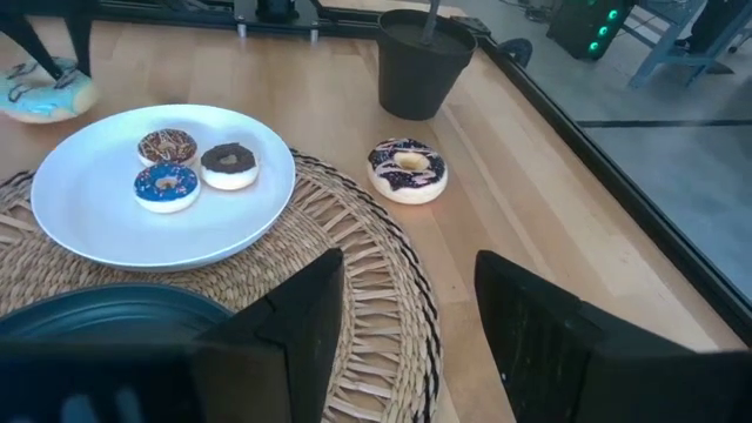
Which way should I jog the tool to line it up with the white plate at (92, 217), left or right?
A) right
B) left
B
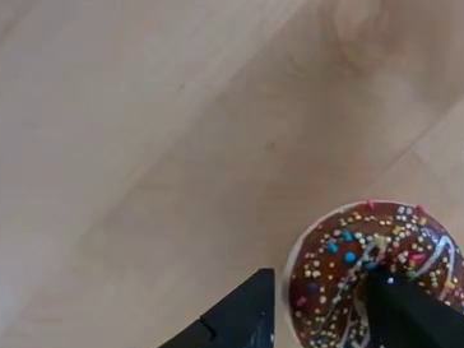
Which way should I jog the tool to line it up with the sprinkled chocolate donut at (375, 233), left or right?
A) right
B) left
A
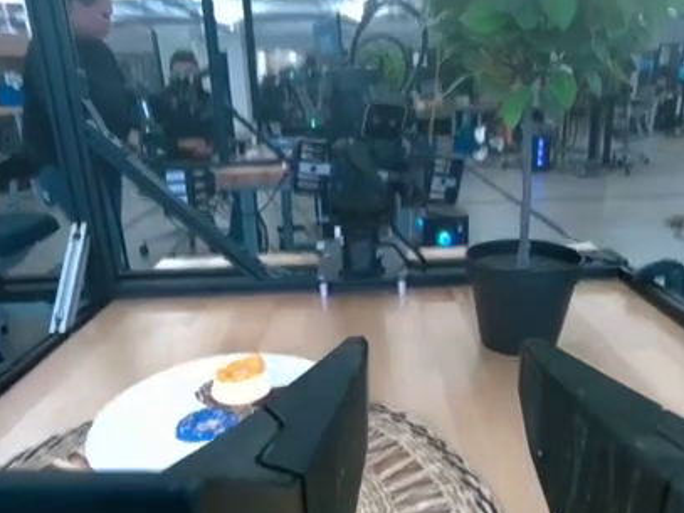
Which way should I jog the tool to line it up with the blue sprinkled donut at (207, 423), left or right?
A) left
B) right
A
